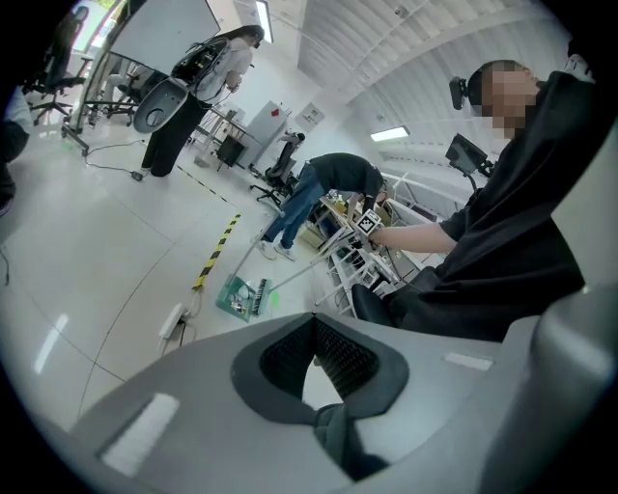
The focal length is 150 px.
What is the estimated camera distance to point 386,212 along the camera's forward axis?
234.4 centimetres

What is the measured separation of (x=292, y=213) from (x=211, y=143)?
10.917 ft

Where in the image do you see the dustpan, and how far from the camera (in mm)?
(241,293), 882 mm

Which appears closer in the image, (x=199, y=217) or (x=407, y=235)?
(x=407, y=235)

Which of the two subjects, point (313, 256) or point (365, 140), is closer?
point (313, 256)

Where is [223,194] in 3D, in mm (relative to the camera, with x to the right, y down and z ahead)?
(-1086, -626, 1615)

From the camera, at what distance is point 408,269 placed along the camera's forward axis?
8.053 feet

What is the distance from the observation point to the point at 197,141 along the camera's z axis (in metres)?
2.087

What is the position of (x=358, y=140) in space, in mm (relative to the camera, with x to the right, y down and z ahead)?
(1261, -2733, 3250)

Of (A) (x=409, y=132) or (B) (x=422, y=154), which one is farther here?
(B) (x=422, y=154)

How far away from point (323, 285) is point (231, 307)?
1.246 m

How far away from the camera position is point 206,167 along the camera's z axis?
1736 millimetres

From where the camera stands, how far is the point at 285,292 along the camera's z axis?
1.235 metres

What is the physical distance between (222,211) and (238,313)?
3.564ft

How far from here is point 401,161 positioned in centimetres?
319.0

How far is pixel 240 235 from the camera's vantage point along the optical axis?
1346mm

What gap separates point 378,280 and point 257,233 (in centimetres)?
133.1

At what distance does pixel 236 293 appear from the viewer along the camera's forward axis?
0.871m
